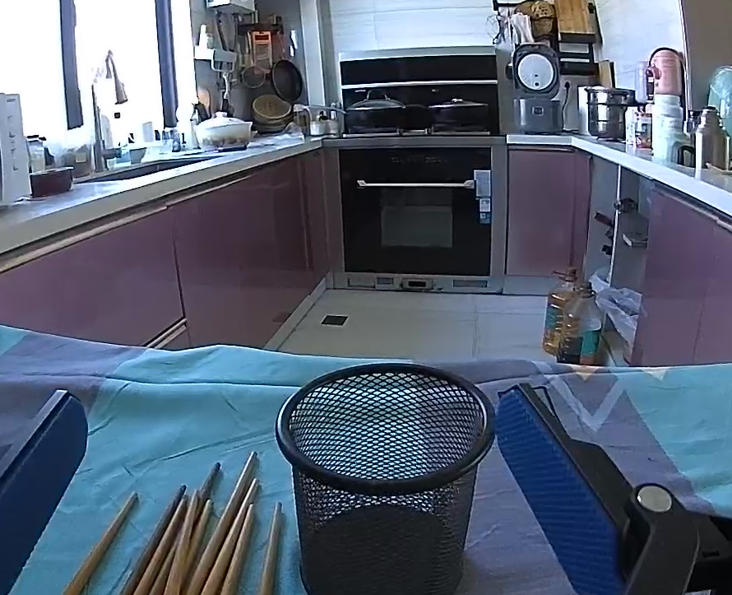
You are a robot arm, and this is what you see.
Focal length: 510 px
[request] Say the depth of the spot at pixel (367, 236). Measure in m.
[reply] 2.65 m
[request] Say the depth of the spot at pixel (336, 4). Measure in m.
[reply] 2.75 m
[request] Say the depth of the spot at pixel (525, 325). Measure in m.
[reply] 2.25 m
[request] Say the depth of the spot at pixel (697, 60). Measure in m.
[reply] 1.40 m
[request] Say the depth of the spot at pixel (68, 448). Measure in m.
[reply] 0.09 m
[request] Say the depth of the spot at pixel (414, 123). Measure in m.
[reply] 2.54 m
